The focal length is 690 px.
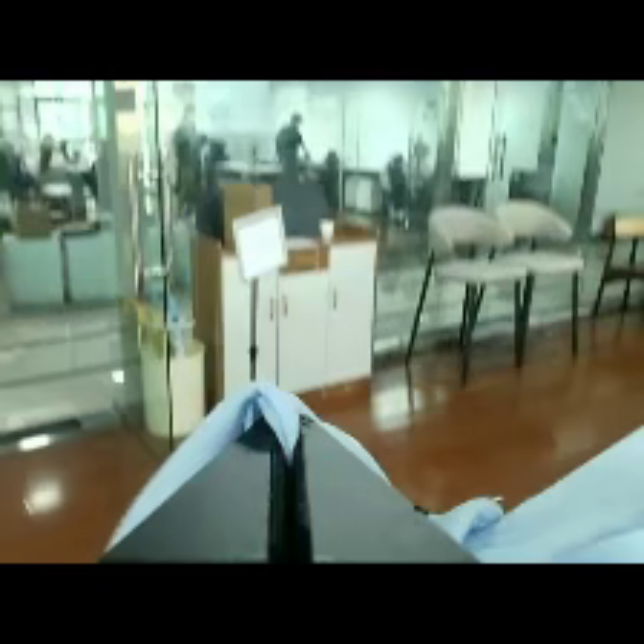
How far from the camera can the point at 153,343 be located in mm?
2499
